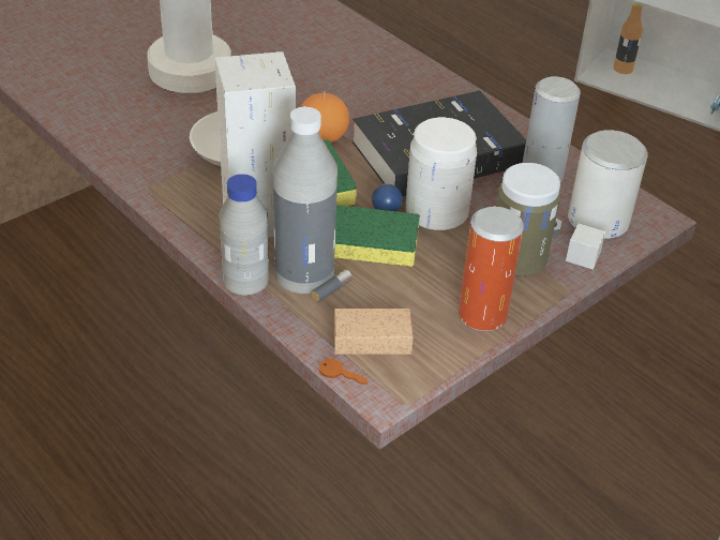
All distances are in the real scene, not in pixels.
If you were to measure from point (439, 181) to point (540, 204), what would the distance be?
12.7 centimetres

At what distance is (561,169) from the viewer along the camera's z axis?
1344mm

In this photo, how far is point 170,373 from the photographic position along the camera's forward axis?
2323mm

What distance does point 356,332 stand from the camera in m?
1.124

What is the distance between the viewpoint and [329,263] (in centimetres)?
119.1

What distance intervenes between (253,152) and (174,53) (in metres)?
0.353

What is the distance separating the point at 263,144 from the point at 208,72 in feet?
1.080

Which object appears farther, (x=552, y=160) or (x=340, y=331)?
(x=552, y=160)

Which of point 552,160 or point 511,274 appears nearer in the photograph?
point 511,274

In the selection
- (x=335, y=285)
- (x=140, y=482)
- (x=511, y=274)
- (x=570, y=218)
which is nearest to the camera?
(x=511, y=274)

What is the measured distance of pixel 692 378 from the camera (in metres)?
2.365

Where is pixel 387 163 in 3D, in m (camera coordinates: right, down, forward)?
(0.033, -0.128, 1.323)

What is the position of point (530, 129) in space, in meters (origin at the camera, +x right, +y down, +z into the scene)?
(0.205, -0.169, 1.317)

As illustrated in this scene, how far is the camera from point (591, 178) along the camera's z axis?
1.240 meters

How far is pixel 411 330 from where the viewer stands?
1.130 m

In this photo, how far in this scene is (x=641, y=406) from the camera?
2.300m

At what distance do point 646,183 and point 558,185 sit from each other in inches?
70.67
